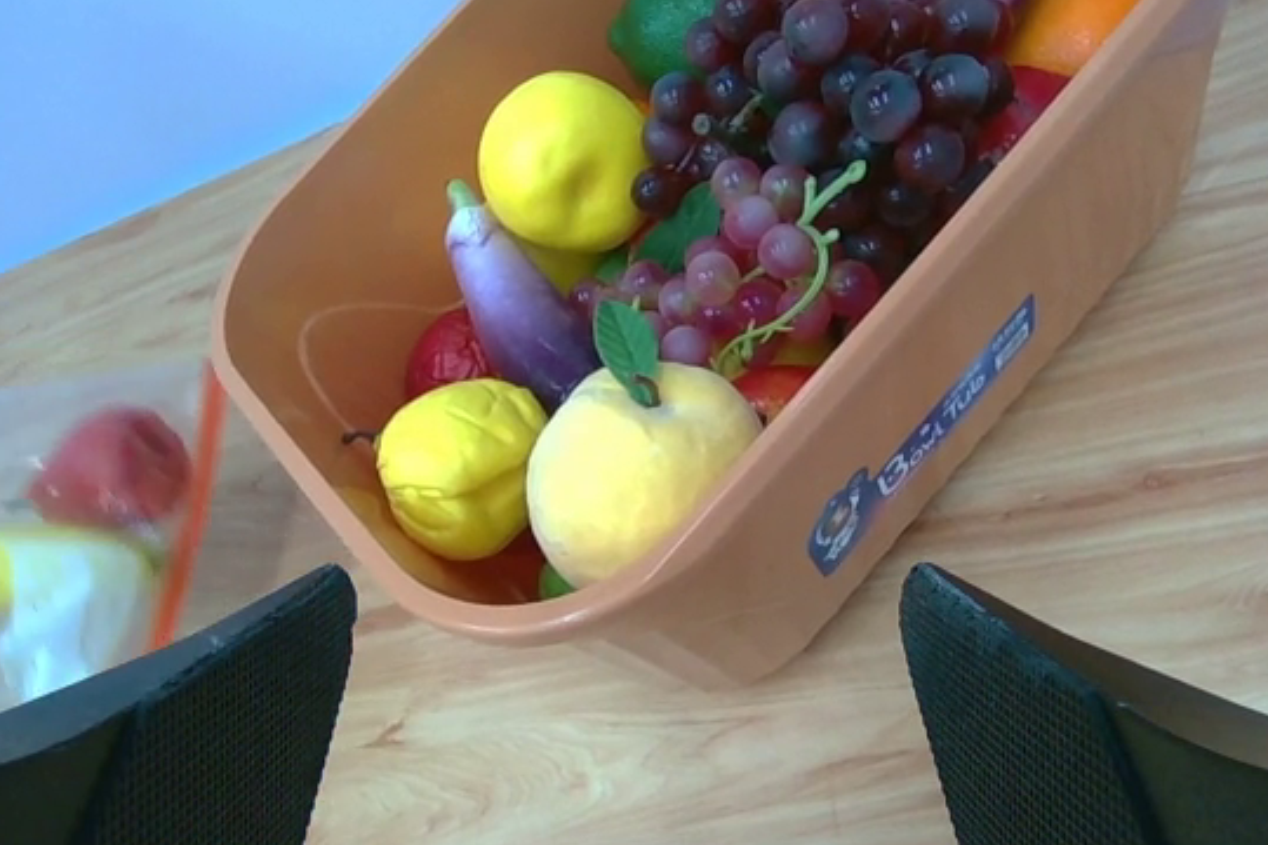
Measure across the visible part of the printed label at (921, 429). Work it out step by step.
Real size ≈ 12.0 cm
Opposite edges: (812, 558), (1034, 296)
Size in the image = √((1034 - 812)² + (558 - 296)²) = 343 px
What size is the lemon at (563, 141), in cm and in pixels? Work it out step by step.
Real size ≈ 6.9 cm
Opposite edges: (563, 71), (563, 248)
Size in the image = 248 - 71 = 177 px
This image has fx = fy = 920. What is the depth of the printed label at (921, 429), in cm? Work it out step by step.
Depth = focal length × real size / size in the image = 920 × 12.0 / 343 = 32.2 cm
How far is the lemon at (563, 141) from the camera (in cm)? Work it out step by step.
Depth = focal length × real size / size in the image = 920 × 6.9 / 177 = 35.9 cm
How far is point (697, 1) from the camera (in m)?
0.375
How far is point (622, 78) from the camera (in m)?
0.449
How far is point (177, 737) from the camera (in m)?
0.091
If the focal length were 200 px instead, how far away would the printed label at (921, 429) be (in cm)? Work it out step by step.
Depth = focal length × real size / size in the image = 200 × 12.0 / 343 = 7.0 cm
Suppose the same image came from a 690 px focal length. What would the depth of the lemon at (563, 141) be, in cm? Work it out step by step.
Depth = focal length × real size / size in the image = 690 × 6.9 / 177 = 26.9 cm
